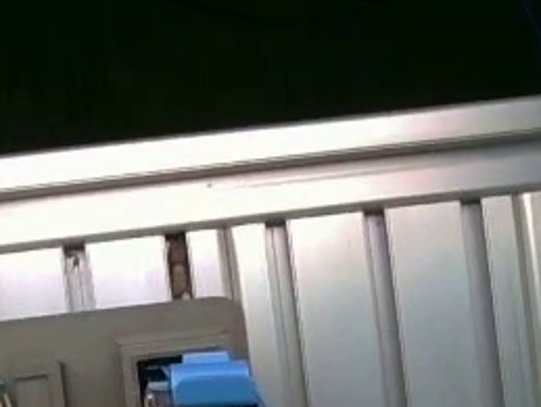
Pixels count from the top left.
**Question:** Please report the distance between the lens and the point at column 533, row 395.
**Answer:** Close to 337 millimeters.

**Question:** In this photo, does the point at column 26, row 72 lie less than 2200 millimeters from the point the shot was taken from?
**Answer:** Yes

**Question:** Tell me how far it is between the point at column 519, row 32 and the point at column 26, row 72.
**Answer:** Around 663 millimeters.

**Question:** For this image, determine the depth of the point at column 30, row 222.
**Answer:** Estimated at 319 millimeters.

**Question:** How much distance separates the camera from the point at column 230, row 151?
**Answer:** Approximately 332 millimeters.

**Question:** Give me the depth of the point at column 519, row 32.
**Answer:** Looks like 1184 millimeters.

